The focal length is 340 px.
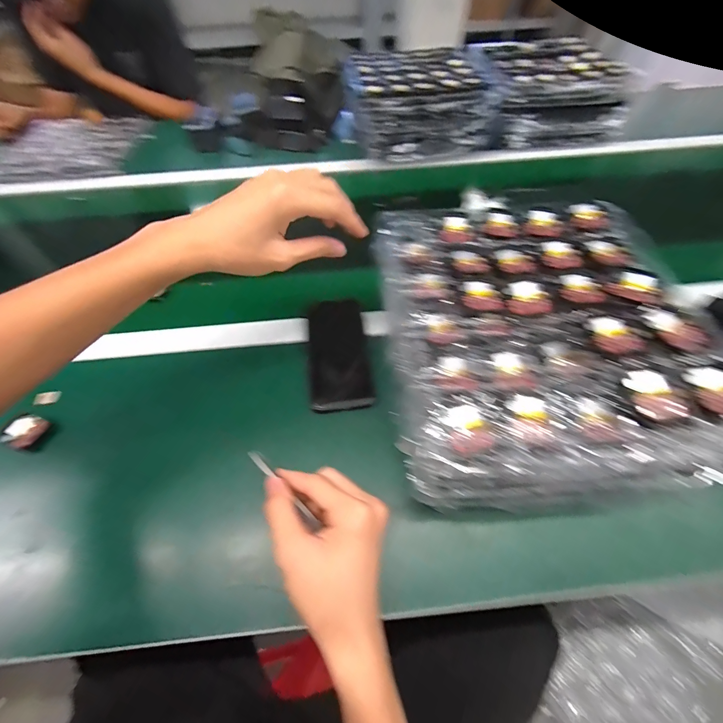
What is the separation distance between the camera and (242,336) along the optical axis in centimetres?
44.8

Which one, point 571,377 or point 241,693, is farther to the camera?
point 241,693

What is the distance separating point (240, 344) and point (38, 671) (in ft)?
3.607

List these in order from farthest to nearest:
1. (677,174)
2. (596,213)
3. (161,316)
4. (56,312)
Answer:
1. (677,174)
2. (161,316)
3. (596,213)
4. (56,312)

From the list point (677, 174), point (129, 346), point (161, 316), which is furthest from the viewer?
point (677, 174)

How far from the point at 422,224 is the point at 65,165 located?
2.769ft

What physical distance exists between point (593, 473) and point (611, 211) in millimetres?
286

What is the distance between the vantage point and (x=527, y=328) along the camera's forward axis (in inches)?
11.76

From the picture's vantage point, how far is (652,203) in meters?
1.181

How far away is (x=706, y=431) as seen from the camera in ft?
0.778

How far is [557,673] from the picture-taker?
0.770 m

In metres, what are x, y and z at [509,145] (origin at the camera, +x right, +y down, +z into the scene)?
(0.324, -0.472, 0.735)

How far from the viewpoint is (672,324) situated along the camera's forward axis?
0.904 ft

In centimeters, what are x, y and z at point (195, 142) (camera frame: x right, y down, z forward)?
(-38.7, -51.0, 78.3)

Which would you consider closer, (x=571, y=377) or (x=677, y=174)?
(x=571, y=377)

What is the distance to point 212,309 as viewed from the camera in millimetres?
538

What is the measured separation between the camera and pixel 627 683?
719 millimetres

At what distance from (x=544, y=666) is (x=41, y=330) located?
0.680 meters

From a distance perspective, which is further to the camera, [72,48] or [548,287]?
[72,48]

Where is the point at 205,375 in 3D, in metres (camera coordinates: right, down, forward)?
(-0.207, 0.019, 0.446)

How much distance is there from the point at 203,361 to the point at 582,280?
1.447 ft

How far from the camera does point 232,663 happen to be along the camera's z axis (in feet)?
1.340

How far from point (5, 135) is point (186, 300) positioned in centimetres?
84.0
